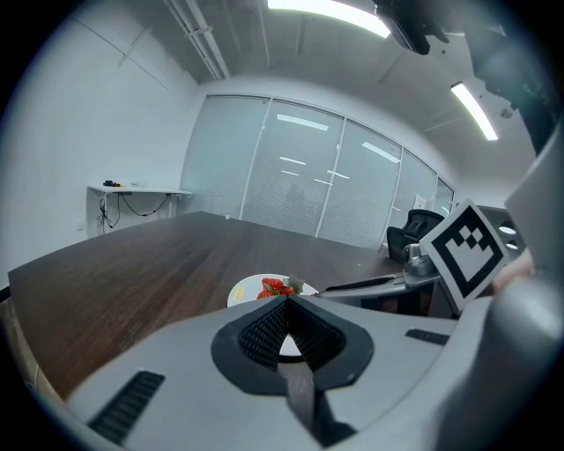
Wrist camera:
Checking: how far is the point at 387,173 from the plate near 243,290? I need it in meters.
2.27 m.
In the actual world, the point at 302,151 is how far from the point at 324,219? I need it in meters.
0.93 m.
The plate near 243,290 is how far from the camera? I need it in meters.
0.19 m.
What's the as-the-crow-flies distance from the point at 233,222 to the point at 291,183? I need it in meters.
1.19 m.
